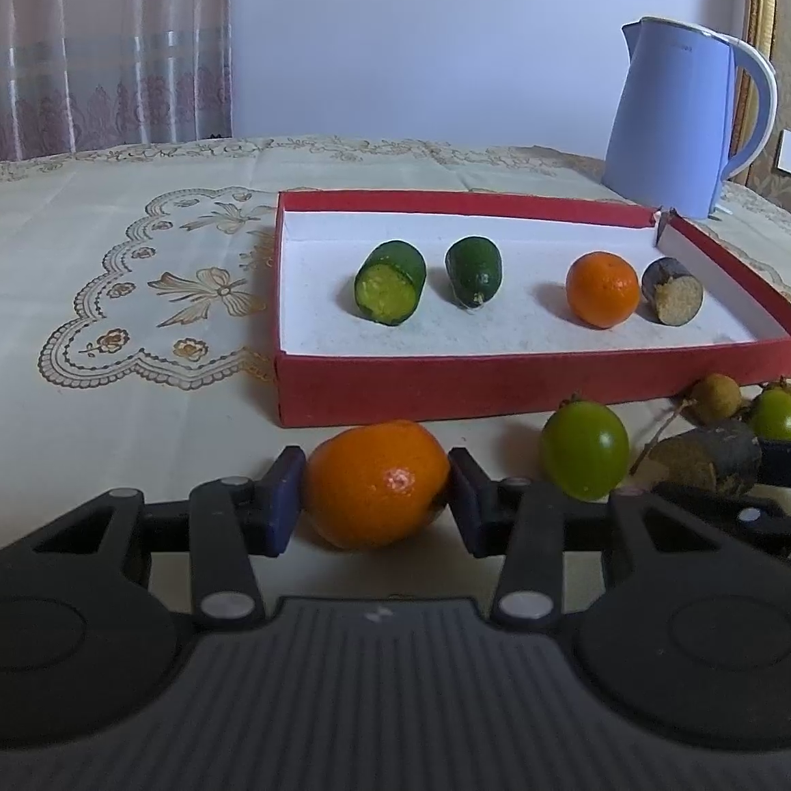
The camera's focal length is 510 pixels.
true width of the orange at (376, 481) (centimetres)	3.9
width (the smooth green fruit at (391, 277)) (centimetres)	3.2
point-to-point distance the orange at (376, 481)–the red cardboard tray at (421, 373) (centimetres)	6.5
